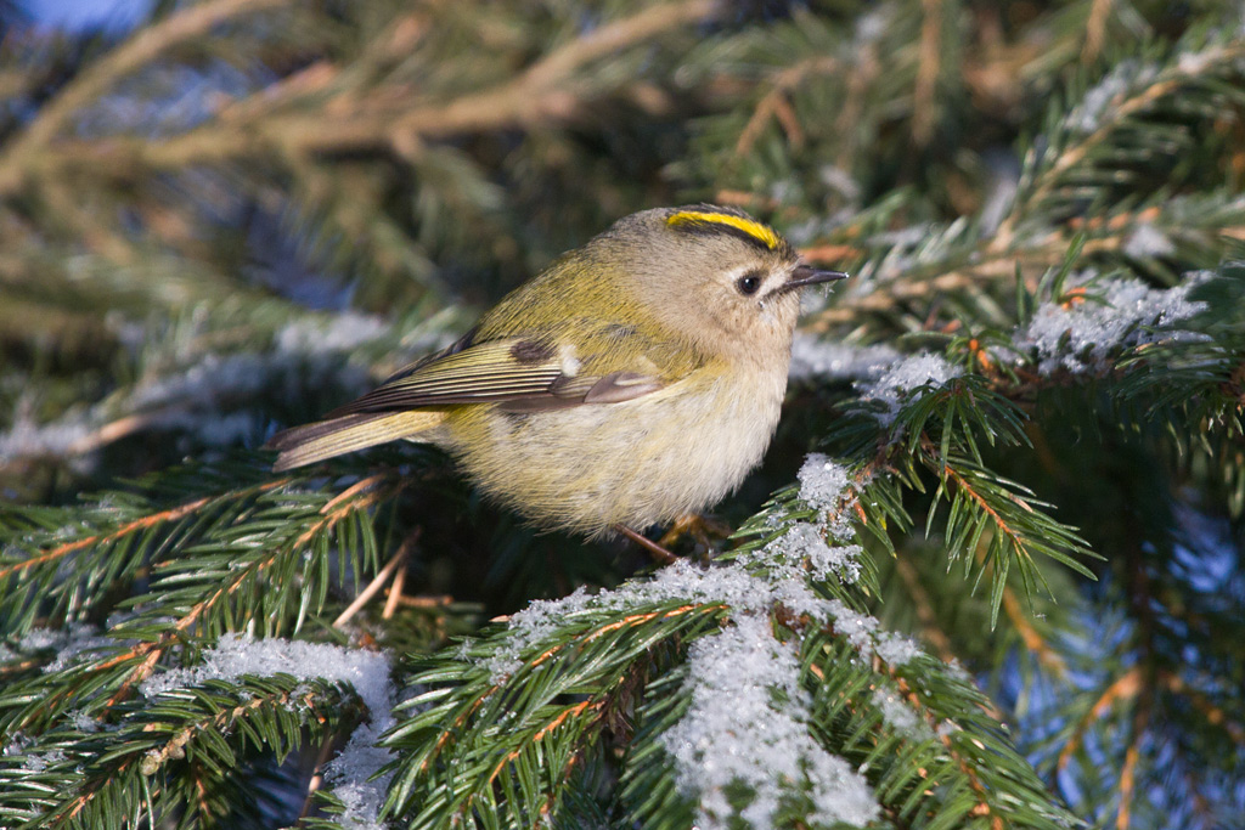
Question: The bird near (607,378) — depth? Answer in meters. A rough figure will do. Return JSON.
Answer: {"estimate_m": 0.16}

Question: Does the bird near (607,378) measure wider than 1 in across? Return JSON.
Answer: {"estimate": true}

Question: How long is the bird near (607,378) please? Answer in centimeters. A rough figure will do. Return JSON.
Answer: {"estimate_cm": 8}

